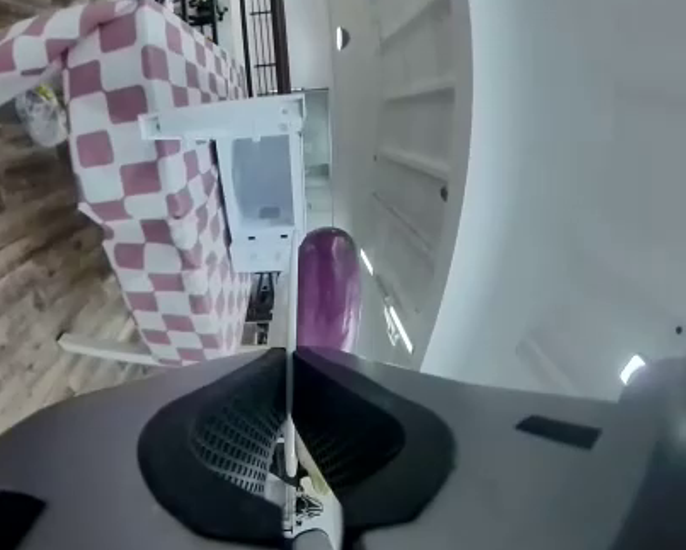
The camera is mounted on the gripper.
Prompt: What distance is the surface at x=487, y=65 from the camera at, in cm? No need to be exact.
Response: 123 cm

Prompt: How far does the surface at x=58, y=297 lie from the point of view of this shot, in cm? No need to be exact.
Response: 66 cm

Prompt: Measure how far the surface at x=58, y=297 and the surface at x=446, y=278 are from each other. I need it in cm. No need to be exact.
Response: 240 cm

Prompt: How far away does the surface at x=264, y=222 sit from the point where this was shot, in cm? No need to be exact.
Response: 77 cm

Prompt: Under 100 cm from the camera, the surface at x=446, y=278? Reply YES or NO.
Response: NO

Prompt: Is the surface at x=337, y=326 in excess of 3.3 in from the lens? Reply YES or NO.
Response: YES

